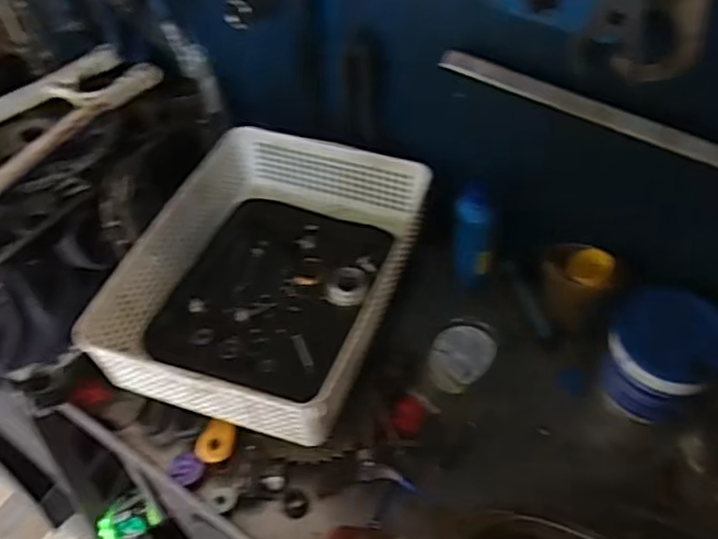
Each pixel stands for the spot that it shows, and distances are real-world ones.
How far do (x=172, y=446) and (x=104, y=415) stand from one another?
0.248 ft

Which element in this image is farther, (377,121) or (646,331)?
(377,121)

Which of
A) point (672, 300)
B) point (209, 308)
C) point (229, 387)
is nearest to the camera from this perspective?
point (229, 387)

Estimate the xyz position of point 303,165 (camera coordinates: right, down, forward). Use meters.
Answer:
(-0.068, -0.127, 0.813)

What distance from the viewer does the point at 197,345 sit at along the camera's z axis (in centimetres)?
66.9

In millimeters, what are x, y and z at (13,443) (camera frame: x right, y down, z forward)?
(-650, 326, 1244)

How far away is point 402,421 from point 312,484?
4.08 inches

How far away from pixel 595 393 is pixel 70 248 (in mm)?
568

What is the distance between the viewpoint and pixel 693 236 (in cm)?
64.4

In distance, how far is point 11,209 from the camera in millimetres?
717

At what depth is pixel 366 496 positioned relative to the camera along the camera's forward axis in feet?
2.05

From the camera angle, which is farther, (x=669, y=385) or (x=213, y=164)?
(x=213, y=164)

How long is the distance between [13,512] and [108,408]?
3.437 ft

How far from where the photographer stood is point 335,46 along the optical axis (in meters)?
0.72

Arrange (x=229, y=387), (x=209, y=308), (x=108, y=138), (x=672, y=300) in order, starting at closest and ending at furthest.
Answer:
(x=229, y=387) → (x=672, y=300) → (x=209, y=308) → (x=108, y=138)

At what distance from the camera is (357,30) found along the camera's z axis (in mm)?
683

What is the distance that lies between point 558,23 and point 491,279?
0.31m

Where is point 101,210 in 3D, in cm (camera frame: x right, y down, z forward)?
(-25.1, -5.7, 64.4)

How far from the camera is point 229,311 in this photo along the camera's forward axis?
27.10 inches

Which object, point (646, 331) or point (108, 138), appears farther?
point (108, 138)

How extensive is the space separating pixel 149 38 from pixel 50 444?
2.655 feet

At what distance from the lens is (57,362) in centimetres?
66.0

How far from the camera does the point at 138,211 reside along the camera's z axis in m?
0.72
